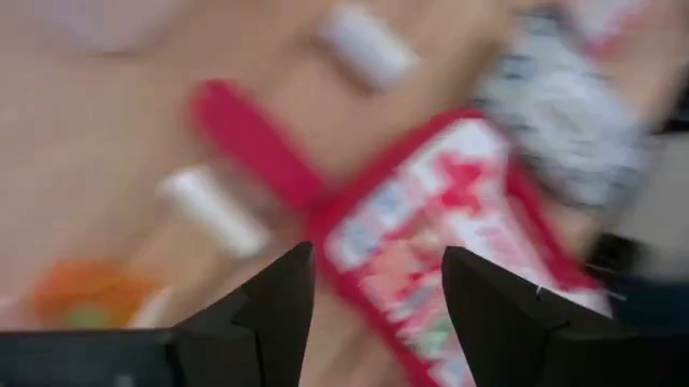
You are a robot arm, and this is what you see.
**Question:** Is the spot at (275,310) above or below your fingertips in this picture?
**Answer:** Below.

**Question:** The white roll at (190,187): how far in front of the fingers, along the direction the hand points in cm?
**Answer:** 15.4 cm.

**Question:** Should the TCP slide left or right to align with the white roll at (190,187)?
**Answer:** Left.

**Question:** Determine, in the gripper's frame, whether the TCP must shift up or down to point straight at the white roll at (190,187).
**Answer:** Down.

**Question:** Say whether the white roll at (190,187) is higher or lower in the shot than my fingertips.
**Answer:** Higher.

